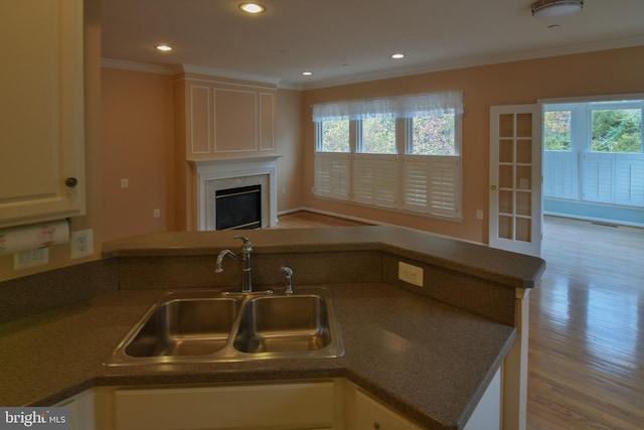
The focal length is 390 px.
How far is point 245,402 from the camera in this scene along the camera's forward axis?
1136mm

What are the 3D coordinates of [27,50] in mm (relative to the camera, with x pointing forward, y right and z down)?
(1150, -869, -484)

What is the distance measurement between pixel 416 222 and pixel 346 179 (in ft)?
5.51

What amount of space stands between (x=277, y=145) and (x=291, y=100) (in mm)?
992

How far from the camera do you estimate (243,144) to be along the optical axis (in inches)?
250

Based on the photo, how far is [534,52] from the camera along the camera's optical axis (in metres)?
4.75

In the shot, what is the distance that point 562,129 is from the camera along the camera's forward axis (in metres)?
8.00

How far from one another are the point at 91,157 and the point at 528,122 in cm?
491

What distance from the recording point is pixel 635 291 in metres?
3.96

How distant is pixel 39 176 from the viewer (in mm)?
1206

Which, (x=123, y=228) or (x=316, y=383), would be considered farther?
(x=123, y=228)

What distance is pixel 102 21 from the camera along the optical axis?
3500mm

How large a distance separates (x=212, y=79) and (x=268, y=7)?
2930mm

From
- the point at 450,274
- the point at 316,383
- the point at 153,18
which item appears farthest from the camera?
the point at 153,18

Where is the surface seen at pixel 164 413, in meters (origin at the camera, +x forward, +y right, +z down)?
(1.13, -0.46, 0.58)

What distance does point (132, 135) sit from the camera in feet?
17.7

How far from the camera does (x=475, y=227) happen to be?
554cm

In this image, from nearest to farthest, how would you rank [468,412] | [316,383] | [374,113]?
1. [468,412]
2. [316,383]
3. [374,113]

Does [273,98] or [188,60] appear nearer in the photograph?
[188,60]

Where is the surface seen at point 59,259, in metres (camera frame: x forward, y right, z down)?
(1.53, -1.03, 0.17)

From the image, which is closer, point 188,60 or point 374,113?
point 188,60

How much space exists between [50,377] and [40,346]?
0.22 meters

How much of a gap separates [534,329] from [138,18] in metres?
4.28
